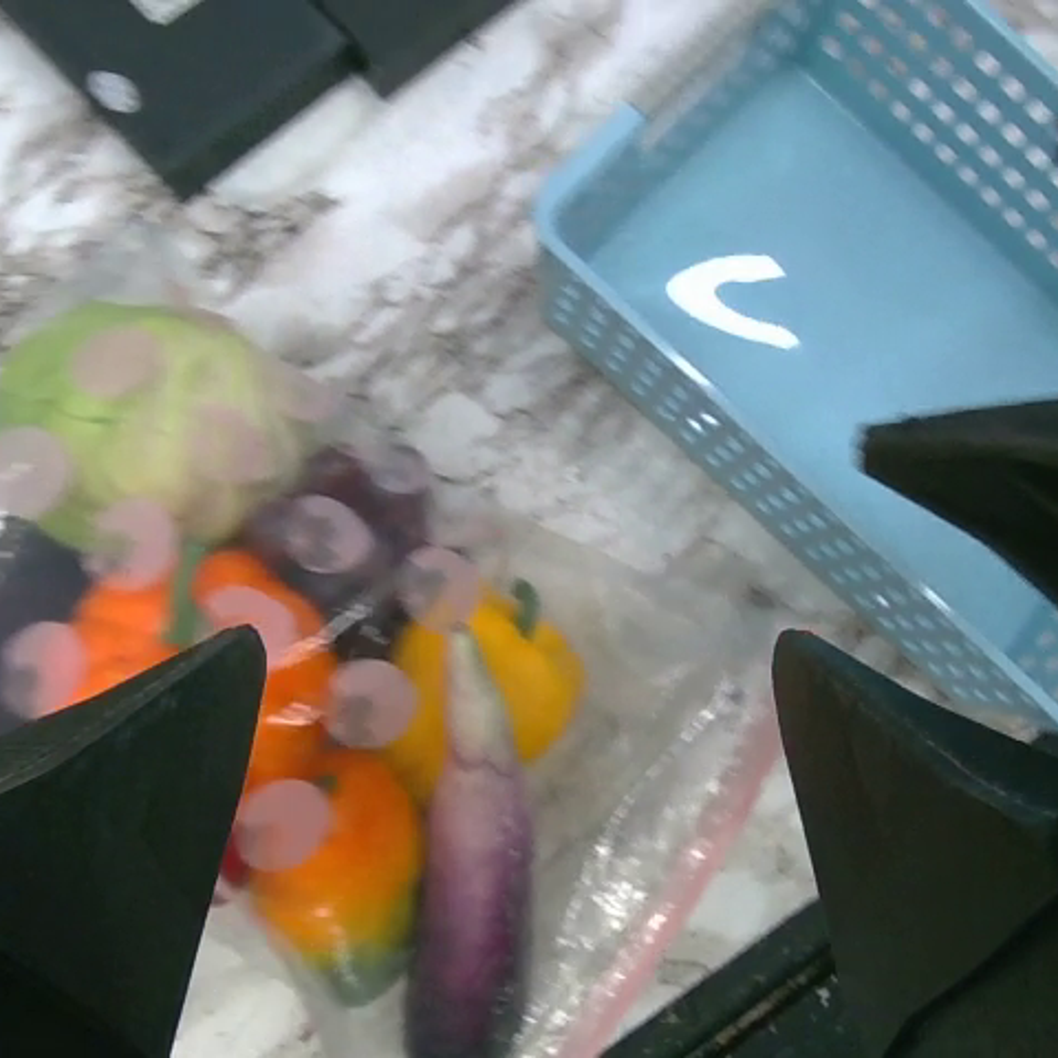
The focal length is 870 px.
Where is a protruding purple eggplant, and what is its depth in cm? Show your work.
Position in the image: (468, 981)
Edges: (429, 842), (532, 854)
Size in pixels = √((532 - 429)² + (854 - 842)²) = 104 px
Actual size ≈ 3.4 cm
Depth = focal length × actual size / size in pixels = 870 × 3.4 / 104 = 28.4 cm
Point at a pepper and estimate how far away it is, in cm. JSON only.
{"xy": [536, 671], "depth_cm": 30.5}
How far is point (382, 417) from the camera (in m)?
0.379
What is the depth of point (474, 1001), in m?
0.282
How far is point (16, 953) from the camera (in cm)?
8.0
